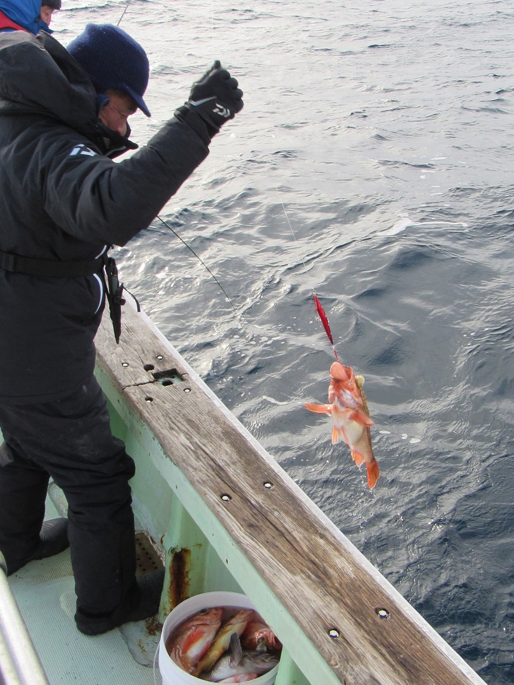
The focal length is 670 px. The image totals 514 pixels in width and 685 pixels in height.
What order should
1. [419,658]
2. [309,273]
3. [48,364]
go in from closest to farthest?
[419,658] → [48,364] → [309,273]

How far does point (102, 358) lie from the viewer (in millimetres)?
3195

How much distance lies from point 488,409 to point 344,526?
156 cm

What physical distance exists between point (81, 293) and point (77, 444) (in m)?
0.58

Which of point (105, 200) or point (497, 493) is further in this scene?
point (497, 493)

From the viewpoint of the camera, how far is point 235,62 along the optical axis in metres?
17.8

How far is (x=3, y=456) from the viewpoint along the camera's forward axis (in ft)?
9.06

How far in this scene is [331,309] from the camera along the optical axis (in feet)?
20.8

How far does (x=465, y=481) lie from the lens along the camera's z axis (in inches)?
168

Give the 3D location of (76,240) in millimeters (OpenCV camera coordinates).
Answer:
(-603, -340, 2252)

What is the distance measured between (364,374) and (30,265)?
11.5 feet

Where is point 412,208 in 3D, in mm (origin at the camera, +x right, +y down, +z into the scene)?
(2051, -1779, 8906)

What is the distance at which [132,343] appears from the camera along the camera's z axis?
3348 millimetres

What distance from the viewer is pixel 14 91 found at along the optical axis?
205cm

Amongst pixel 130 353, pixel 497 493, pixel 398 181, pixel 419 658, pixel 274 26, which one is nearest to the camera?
pixel 419 658

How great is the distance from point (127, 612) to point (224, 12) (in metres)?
24.5

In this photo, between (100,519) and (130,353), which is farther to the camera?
(130,353)

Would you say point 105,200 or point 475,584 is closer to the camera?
point 105,200

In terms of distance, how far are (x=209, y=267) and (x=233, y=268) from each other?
0.27m

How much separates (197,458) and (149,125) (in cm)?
1113

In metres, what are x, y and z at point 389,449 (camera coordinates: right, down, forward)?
(0.90, 0.72, 4.56)

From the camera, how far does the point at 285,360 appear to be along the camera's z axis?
5578 mm

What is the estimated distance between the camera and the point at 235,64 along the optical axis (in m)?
17.5
